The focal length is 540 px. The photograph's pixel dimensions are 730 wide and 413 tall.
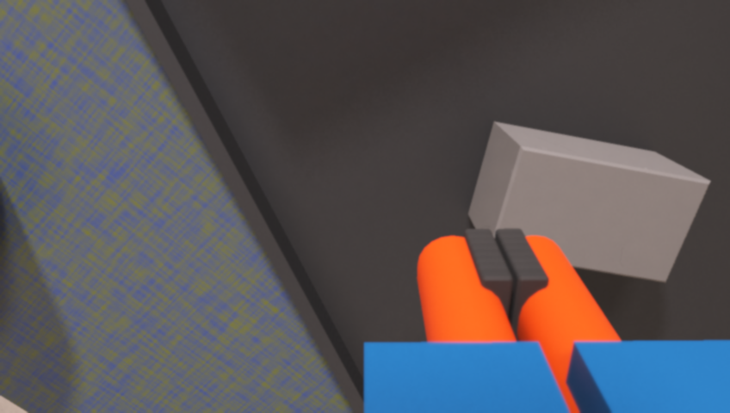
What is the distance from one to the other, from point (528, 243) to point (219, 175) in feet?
0.362

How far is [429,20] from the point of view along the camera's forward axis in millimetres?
158

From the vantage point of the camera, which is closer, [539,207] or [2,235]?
[539,207]

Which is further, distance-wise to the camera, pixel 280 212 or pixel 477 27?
pixel 280 212

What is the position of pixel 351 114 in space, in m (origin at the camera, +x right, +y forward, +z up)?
(-0.004, 0.168, 0.029)

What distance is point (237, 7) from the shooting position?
0.511ft

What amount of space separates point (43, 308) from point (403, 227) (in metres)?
0.134

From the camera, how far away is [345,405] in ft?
0.700

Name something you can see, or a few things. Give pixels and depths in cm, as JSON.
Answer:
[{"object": "block", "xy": [588, 200], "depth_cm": 14.6}, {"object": "tray", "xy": [410, 127], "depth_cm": 17.0}]

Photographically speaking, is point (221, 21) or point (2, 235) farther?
point (2, 235)

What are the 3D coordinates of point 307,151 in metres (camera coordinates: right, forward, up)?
(-0.018, 0.172, 0.017)

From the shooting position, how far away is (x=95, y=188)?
179 mm

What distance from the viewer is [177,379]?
20.7cm

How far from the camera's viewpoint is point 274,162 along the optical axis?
0.173 meters

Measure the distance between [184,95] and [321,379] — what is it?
0.118 meters

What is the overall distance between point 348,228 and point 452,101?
54 mm

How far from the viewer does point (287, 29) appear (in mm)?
158

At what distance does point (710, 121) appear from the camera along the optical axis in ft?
0.559
